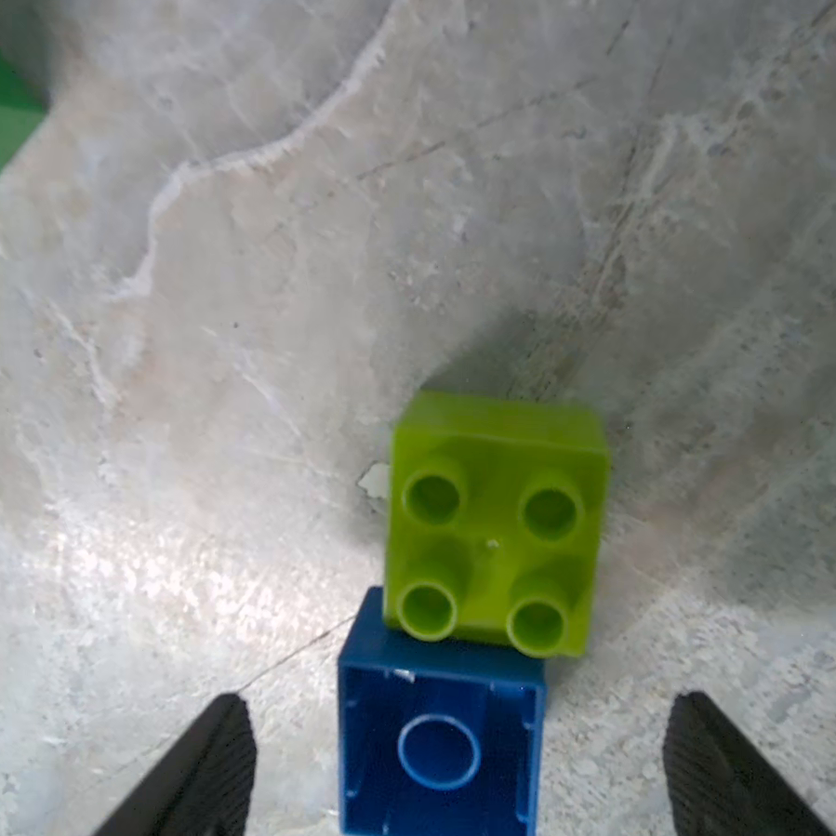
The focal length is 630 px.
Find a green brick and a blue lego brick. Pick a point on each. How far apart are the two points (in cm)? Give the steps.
Green brick: at (499, 469), depth ≈ 9.0 cm
Blue lego brick: at (444, 706), depth ≈ 10.1 cm
Difference in the image plane ≈ 3.8 cm
Depth difference = 10.1 - 9.0 = 1.1 cm
Distance = √(difference in the image plane² + depth difference²) = √(3.8² + 1.1²) = 4.0 cm
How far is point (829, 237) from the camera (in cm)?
9.9
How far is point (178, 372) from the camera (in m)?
0.12
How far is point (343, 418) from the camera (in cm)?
11.5
